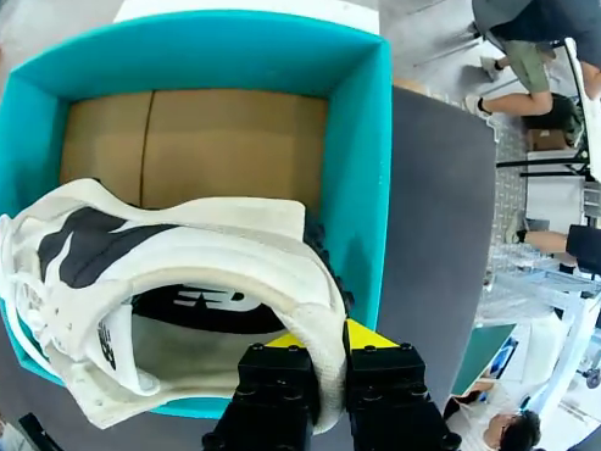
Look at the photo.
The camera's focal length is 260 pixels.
Operator: Find the depth of the point at (482, 274).
(A) 110 mm
(B) 372 mm
(C) 60 mm
(D) 203 mm
Robot: (B) 372 mm
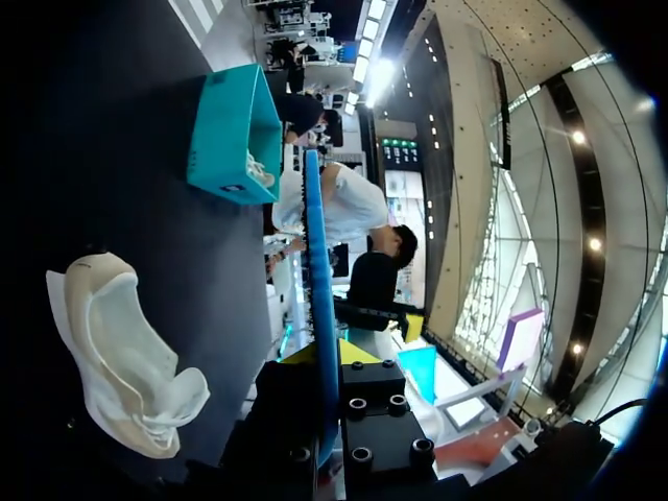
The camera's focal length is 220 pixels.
Operator: Find the depth of the point at (478, 252).
(A) 4940 mm
(B) 2470 mm
(C) 1235 mm
Robot: (A) 4940 mm
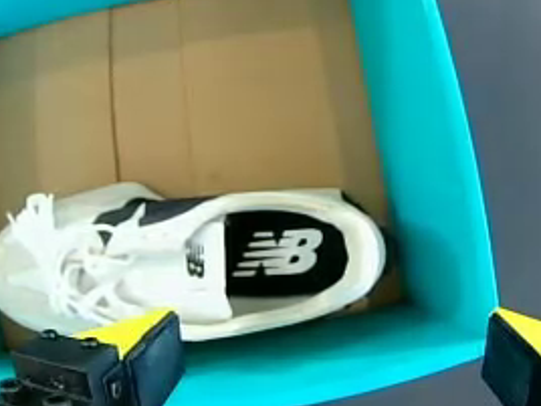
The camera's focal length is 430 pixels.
Operator: Find the depth of the point at (307, 23).
(A) 174 mm
(B) 333 mm
(C) 91 mm
Robot: (B) 333 mm
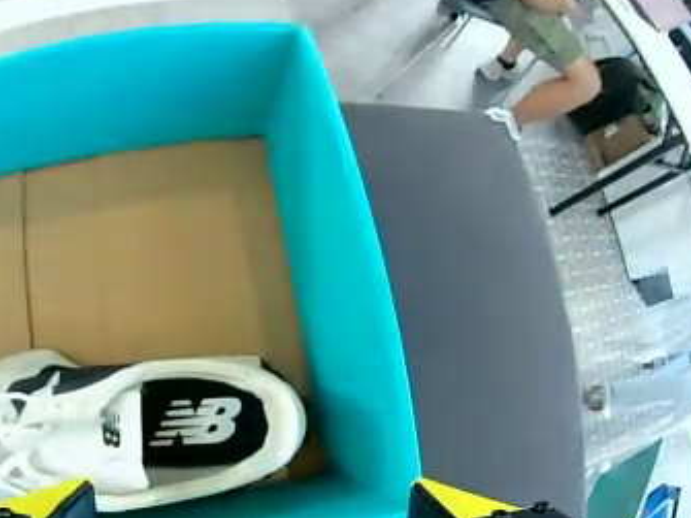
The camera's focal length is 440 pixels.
Operator: Find the depth of the point at (582, 252).
(A) 3135 mm
(B) 1644 mm
(C) 862 mm
Robot: (B) 1644 mm
